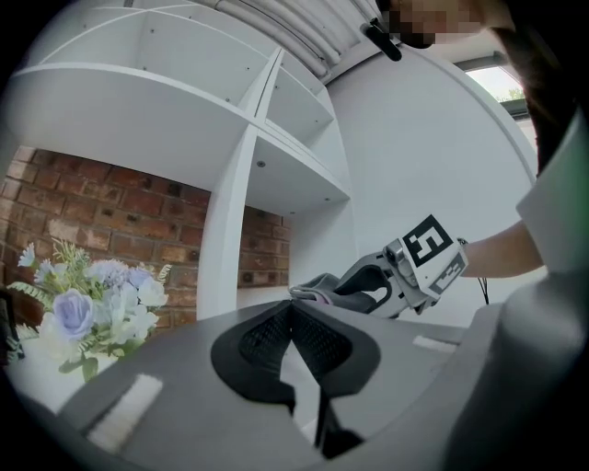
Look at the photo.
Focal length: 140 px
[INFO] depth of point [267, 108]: 18.2cm
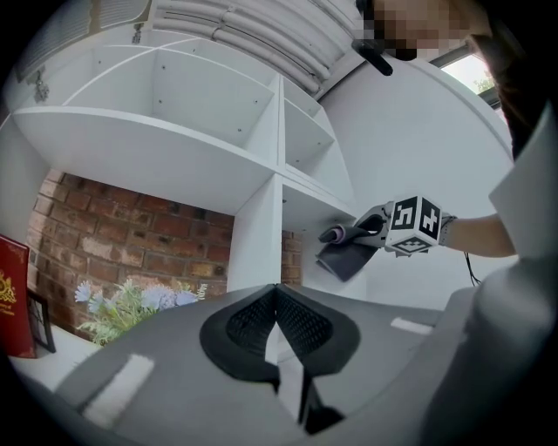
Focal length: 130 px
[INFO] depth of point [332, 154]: 46.8cm
